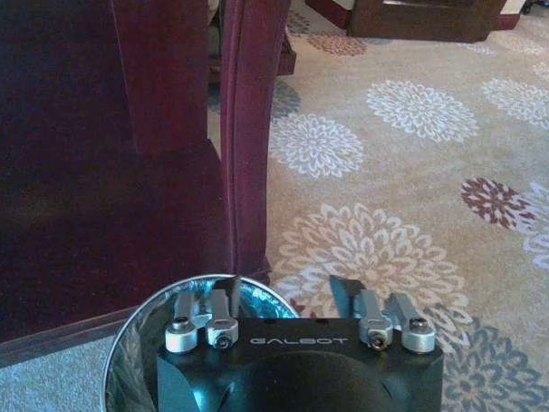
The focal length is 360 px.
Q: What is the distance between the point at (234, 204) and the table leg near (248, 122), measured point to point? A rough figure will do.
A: 6 inches
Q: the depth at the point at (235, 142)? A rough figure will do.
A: 20 inches
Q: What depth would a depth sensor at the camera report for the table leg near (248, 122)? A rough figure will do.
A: 20 inches
